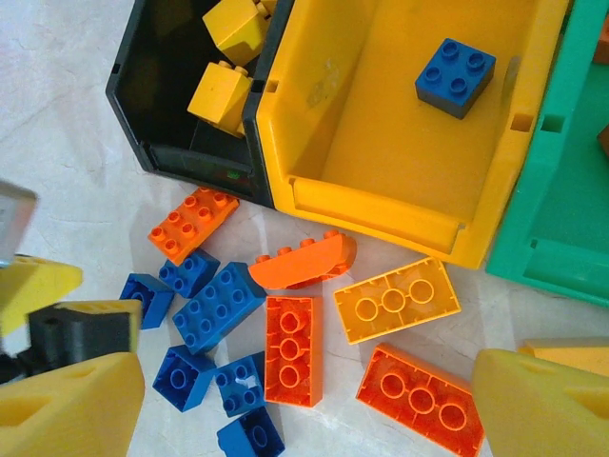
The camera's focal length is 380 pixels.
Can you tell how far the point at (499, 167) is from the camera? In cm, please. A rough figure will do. About 14 centimeters.
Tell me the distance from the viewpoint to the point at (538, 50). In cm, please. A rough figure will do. It's 14 centimeters away.
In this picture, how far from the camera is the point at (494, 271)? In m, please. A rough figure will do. 0.18 meters from the camera.
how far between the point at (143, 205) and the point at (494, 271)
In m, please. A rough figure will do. roughly 0.27 meters
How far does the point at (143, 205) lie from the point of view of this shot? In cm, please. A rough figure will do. Approximately 32 centimeters.
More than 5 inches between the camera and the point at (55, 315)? Yes.
